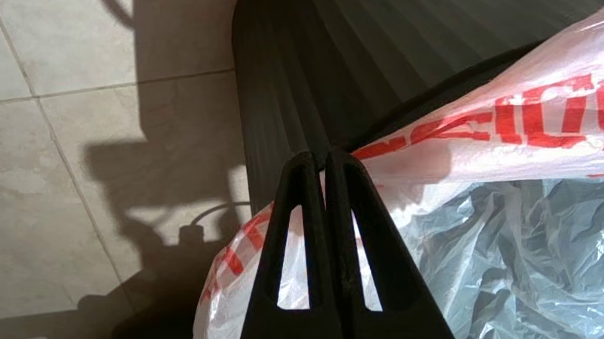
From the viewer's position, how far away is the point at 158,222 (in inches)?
20.27

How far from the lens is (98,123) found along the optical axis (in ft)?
1.379

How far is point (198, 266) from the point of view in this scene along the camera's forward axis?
57.6 centimetres

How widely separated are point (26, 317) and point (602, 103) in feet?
2.116

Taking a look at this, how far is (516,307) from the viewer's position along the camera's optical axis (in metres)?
0.285

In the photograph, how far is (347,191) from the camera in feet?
0.368

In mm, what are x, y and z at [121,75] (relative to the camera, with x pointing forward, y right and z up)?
(395, -150, 79)

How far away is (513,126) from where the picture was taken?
11.8 cm

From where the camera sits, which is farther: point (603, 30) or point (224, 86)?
point (224, 86)

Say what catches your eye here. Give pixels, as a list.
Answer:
- bin (351,48)

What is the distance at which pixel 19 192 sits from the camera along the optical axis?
44.9cm

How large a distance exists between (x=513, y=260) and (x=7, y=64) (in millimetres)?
386

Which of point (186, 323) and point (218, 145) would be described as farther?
point (186, 323)

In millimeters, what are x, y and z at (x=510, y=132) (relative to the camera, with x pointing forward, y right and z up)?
(118, 50, 9)

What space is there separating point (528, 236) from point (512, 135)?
0.164m

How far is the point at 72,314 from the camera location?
58.6 centimetres

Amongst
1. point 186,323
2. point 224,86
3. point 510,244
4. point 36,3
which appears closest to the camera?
point 510,244

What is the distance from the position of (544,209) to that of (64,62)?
35.4 cm
